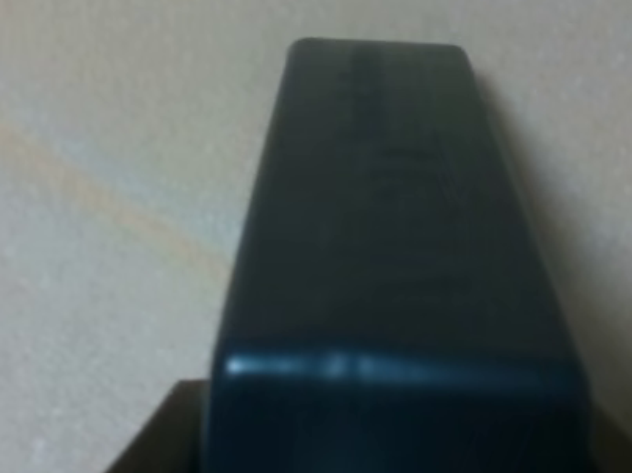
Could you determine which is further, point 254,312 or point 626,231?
point 626,231

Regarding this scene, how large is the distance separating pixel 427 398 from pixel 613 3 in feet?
0.368

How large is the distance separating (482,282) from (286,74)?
6.6 centimetres

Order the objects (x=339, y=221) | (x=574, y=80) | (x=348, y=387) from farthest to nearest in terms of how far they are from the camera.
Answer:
(x=574, y=80) > (x=339, y=221) > (x=348, y=387)

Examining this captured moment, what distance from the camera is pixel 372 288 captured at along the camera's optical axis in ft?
0.315

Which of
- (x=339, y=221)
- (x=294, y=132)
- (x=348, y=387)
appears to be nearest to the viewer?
(x=348, y=387)

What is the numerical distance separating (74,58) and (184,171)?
0.030m

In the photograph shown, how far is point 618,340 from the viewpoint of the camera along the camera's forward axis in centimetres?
18.6

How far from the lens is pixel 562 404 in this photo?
0.285 feet

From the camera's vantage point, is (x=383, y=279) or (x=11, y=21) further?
(x=11, y=21)

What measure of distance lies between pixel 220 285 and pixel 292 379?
10.4 centimetres

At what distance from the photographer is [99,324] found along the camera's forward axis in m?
0.194

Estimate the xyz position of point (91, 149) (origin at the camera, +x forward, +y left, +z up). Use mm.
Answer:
(187, 44, 17)

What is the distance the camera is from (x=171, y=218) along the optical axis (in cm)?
18.8

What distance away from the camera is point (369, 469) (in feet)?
0.296

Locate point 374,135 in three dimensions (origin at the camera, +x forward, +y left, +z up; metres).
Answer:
(0.131, -0.008, 0.014)

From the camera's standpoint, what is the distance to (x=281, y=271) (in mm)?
98

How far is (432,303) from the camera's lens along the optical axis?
0.310 ft

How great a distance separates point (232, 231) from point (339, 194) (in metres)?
0.076

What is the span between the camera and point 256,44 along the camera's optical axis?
0.590 ft

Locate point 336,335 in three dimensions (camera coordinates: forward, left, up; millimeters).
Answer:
(89, -2, -9)

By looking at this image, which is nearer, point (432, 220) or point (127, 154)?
point (432, 220)

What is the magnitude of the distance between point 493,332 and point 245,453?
2.6 centimetres
